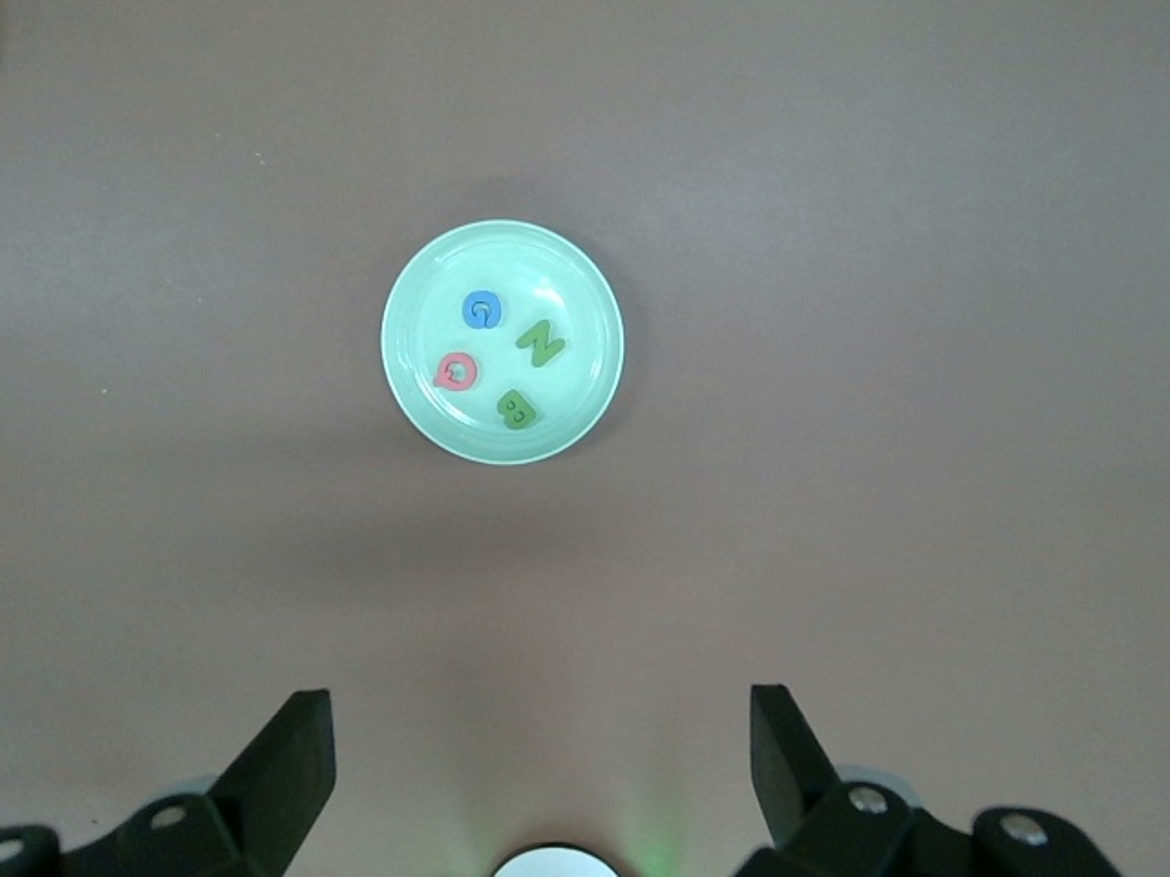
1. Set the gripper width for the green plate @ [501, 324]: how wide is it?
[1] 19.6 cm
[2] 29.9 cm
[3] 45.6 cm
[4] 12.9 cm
[1]
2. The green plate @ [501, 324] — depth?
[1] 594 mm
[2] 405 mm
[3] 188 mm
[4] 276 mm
[1]
